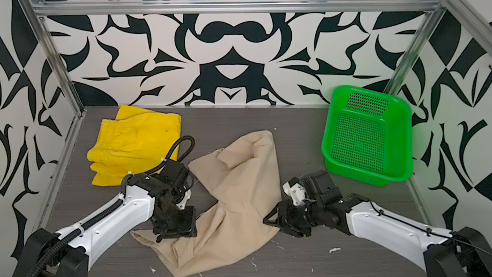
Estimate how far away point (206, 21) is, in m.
1.025
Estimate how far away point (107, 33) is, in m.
1.043
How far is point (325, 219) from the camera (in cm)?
68.3
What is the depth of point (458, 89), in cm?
90.2
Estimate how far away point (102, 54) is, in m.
1.099
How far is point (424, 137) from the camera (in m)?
1.031
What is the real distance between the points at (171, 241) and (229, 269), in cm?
16.5
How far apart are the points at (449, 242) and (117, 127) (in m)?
0.957
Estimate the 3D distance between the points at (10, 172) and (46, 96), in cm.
30.0
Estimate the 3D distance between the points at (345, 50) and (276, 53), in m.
0.240
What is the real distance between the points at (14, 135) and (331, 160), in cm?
92.8
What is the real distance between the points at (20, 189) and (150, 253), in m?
0.424
